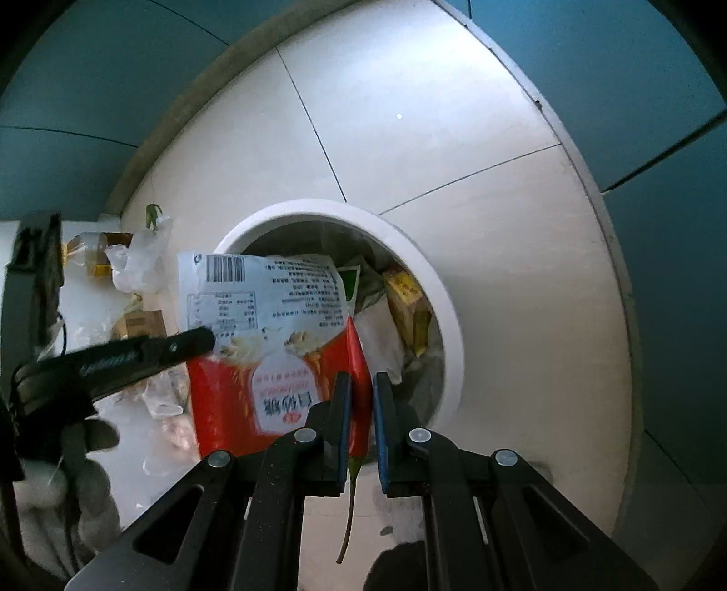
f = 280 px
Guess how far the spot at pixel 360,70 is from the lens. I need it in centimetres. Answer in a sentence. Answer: The spot at pixel 360,70 lies at roughly 39.4 cm from the camera.
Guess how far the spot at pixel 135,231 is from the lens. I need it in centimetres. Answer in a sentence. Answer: The spot at pixel 135,231 lies at roughly 73.8 cm from the camera.
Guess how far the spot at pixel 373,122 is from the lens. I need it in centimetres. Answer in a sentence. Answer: The spot at pixel 373,122 lies at roughly 40.3 cm from the camera.
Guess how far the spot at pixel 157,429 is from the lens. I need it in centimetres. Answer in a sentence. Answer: The spot at pixel 157,429 lies at roughly 67.7 cm from the camera.
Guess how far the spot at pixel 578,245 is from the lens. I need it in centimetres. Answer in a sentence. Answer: The spot at pixel 578,245 lies at roughly 31.4 cm from the camera.
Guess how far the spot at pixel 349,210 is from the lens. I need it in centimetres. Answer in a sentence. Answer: The spot at pixel 349,210 lies at roughly 16.4 cm from the camera.
